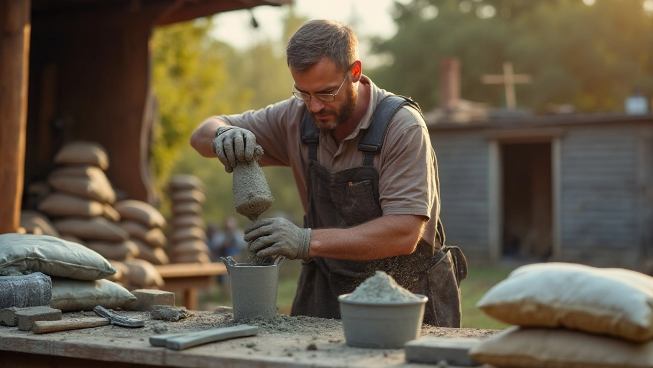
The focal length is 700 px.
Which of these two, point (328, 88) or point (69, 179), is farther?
point (69, 179)

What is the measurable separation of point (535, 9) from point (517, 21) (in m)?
0.82

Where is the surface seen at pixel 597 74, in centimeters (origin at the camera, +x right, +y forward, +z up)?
(1011, 2634, 408)

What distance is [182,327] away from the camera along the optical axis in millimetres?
2891

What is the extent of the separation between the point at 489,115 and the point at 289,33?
31.6 metres

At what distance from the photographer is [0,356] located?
9.62 ft

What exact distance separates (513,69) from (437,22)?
373 cm

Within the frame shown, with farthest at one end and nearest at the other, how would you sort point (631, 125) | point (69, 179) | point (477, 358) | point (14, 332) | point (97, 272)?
point (631, 125), point (69, 179), point (97, 272), point (14, 332), point (477, 358)

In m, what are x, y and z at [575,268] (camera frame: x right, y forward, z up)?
(0.79, 2.23, -0.27)

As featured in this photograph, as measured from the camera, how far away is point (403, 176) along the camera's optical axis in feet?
10.4

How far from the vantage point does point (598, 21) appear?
85.8ft

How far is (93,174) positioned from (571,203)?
10734 millimetres

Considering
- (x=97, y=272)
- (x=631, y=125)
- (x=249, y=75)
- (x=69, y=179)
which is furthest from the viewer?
(x=249, y=75)

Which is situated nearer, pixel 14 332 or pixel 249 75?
pixel 14 332

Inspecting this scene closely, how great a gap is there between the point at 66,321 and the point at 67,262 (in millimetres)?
563

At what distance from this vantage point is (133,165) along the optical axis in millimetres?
7099

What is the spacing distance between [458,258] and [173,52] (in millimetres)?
13183

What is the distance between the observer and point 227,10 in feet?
22.6

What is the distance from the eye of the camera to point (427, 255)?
3.49 m

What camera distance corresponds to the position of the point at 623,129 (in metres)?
13.8

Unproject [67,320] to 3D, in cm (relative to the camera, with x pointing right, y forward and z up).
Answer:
(-110, 299, -58)

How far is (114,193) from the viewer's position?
7.04 meters

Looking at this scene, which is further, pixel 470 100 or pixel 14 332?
pixel 470 100
